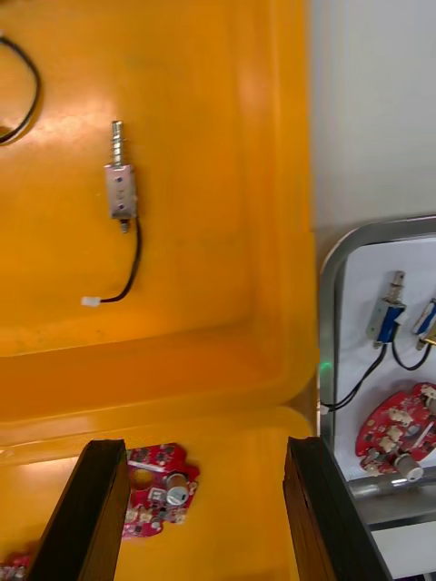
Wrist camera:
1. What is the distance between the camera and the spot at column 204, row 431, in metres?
approximately 0.197 metres
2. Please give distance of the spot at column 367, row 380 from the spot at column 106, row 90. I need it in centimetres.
approximately 27.0 centimetres
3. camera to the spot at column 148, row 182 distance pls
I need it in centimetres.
approximately 21.5 centimetres
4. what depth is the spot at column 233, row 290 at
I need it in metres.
approximately 0.243 metres
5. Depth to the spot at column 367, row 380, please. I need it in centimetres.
approximately 27.7 centimetres
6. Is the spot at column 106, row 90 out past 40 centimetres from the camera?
no
